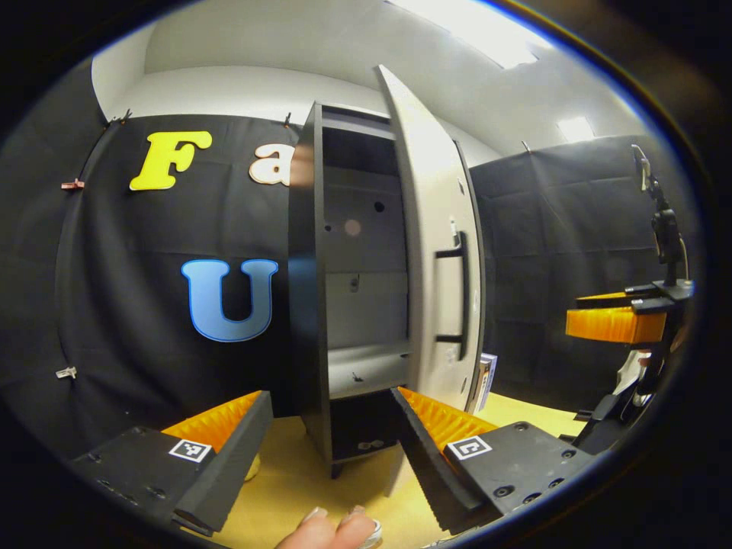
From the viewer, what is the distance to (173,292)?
22.71 inches

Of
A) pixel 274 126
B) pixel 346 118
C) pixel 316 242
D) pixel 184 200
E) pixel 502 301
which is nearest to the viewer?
pixel 316 242

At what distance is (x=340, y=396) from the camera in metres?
0.369

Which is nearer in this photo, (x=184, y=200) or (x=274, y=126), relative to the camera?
(x=184, y=200)

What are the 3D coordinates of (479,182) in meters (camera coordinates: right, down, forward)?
(0.719, -0.626, 1.286)

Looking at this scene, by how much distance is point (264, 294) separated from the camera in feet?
2.430

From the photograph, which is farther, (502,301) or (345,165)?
(502,301)

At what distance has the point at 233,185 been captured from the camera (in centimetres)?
72.1

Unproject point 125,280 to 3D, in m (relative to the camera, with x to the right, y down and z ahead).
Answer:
(-0.739, 0.018, 0.482)

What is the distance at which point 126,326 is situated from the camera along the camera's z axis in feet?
1.541

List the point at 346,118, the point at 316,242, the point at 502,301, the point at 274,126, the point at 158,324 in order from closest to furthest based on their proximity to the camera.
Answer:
the point at 316,242 → the point at 346,118 → the point at 158,324 → the point at 274,126 → the point at 502,301

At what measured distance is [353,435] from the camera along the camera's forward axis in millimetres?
473

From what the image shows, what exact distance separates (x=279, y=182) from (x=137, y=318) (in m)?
0.754

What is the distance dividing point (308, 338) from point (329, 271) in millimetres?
299

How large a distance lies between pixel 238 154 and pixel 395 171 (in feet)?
1.960

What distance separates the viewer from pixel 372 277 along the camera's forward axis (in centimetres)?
73.9

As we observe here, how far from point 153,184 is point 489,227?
5.243ft

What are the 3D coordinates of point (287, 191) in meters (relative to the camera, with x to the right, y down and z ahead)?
(-0.286, -0.359, 0.840)

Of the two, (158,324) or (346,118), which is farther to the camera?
(158,324)

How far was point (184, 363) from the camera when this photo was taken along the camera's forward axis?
0.569 meters

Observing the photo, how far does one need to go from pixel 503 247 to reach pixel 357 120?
3.595 feet

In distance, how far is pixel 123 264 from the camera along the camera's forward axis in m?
0.481

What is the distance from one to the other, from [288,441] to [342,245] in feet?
2.365
